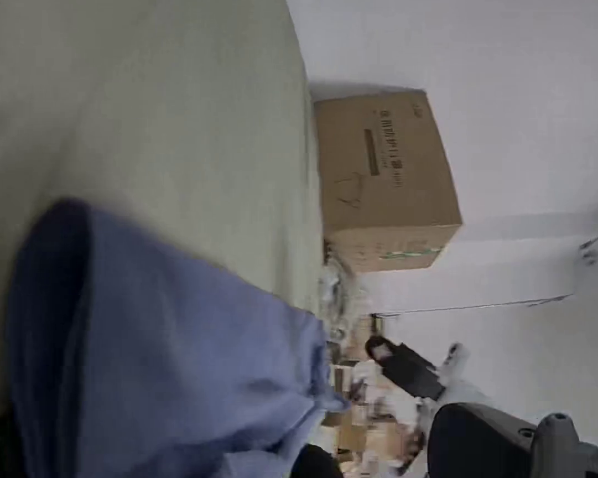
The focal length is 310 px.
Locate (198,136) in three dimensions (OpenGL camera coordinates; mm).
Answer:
(-57, 61, -173)

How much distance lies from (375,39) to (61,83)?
1164 millimetres

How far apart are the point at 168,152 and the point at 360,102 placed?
1.24 metres

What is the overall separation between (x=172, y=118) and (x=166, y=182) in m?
0.04

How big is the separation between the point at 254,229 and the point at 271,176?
0.335ft

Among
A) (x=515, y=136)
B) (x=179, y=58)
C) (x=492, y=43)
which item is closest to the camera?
(x=179, y=58)

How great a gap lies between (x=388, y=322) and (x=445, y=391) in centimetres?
330.0

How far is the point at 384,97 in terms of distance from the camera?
121.5 centimetres

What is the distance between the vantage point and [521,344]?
11.552ft

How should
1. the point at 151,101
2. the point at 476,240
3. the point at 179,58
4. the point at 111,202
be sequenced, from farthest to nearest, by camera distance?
the point at 476,240, the point at 179,58, the point at 151,101, the point at 111,202

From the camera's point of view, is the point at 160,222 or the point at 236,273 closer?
the point at 160,222

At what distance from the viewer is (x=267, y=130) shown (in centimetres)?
34.8

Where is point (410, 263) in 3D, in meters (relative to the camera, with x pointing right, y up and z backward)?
(0.496, -0.100, -1.342)

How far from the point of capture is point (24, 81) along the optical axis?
0.06 metres

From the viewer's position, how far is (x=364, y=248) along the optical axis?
3.878 feet

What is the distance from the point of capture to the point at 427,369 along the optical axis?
370mm

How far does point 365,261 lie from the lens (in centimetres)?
132.0

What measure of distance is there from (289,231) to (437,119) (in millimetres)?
1263

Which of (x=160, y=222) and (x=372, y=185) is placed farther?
(x=372, y=185)

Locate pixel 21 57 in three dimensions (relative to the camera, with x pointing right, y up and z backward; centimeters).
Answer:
(-7.5, 5.4, -5.5)

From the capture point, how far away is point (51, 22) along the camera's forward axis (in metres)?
0.06

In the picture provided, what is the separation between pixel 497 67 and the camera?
101.1 centimetres
